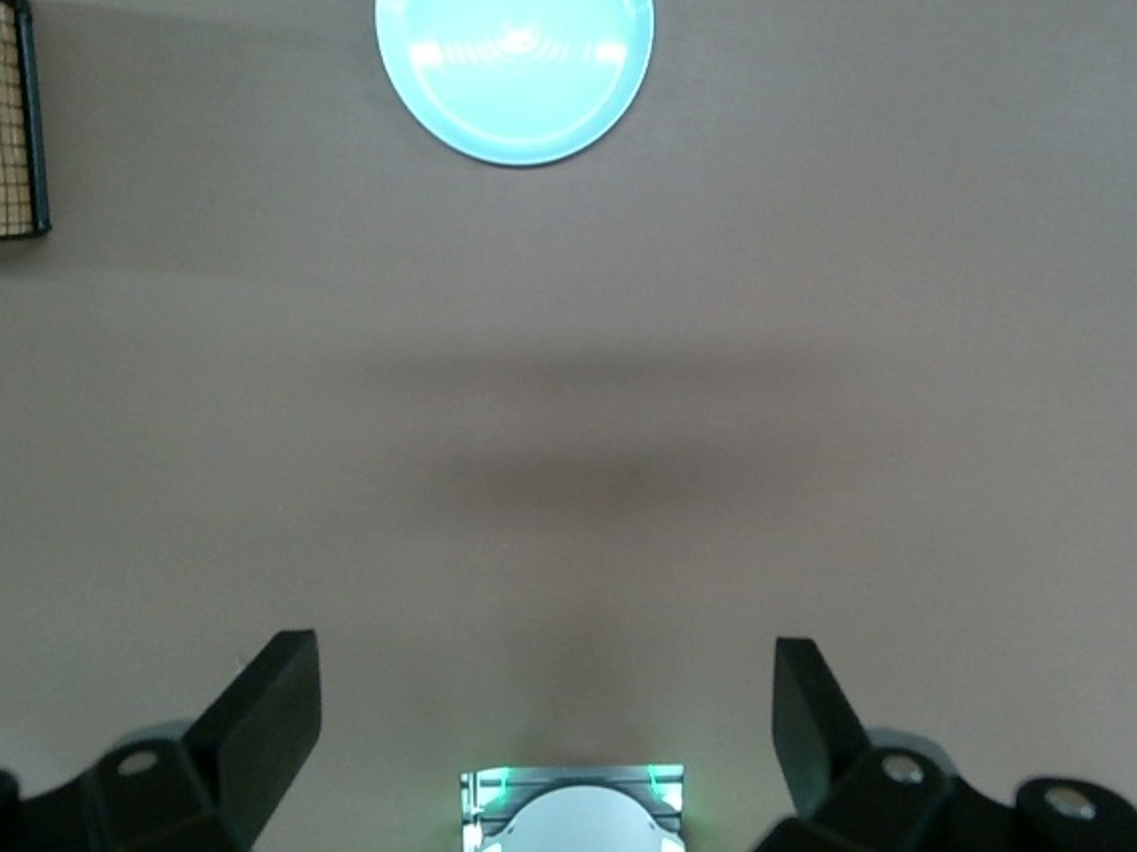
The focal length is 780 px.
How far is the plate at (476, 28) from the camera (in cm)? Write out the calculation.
Real span: about 18.4 cm
Opposite edges: (377, 28), (652, 28)
Apparent span = 652 - 377 = 275 px
Distance = focal length * real span / apparent span = 780 * 18.4 / 275 = 52.2 cm
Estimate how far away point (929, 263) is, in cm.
58.7
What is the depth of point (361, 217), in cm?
55.5
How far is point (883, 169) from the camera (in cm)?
56.8
